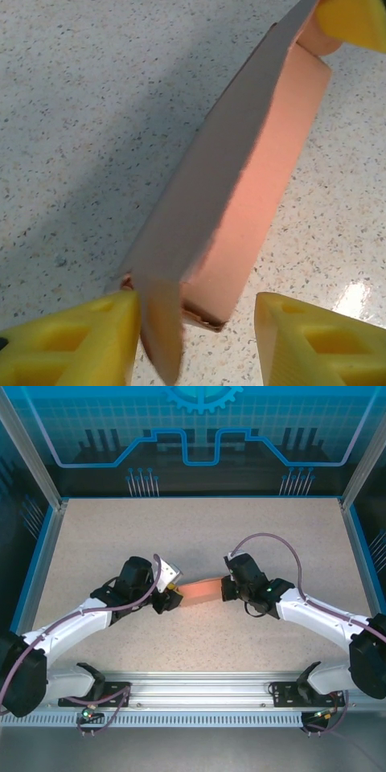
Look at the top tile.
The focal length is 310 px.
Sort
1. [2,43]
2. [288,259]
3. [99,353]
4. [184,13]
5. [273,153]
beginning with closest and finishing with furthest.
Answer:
[99,353] < [273,153] < [288,259] < [2,43] < [184,13]

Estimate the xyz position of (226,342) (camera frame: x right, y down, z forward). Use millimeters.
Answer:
(22, 97, 202)

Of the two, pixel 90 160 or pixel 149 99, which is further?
pixel 149 99

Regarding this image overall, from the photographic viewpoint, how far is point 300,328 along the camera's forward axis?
68mm

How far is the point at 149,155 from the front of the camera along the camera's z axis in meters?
0.248

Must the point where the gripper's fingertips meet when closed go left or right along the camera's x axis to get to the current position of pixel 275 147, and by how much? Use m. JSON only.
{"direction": "right", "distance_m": 0.033}

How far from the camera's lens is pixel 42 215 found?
22.0 cm

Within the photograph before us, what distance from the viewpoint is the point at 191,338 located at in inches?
7.89

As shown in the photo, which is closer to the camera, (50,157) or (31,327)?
(31,327)

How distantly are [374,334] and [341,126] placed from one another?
25.5 centimetres

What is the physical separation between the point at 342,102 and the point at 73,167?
24.7 centimetres

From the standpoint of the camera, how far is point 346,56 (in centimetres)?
31.9

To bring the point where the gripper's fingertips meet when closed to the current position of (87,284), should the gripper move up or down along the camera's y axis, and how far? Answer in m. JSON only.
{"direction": "down", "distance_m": 0.027}

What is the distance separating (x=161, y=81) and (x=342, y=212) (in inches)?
7.44

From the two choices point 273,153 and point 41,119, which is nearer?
point 273,153

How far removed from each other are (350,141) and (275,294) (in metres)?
0.236

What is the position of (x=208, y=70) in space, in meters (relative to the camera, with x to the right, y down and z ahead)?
(0.015, -0.114, 0.290)

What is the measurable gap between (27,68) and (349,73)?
0.991 ft

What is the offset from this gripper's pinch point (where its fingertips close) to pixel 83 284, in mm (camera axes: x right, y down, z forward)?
(-73, 26, 112)

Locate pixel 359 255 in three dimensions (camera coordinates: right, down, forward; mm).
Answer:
(126, 47, 235)

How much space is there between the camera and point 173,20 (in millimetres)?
310

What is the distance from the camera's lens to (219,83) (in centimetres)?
28.5

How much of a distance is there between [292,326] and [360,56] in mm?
340

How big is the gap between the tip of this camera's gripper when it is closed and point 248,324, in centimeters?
13.1

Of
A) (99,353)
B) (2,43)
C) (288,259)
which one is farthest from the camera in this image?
(2,43)

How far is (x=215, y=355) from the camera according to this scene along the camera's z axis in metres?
0.198

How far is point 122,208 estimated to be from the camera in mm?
229
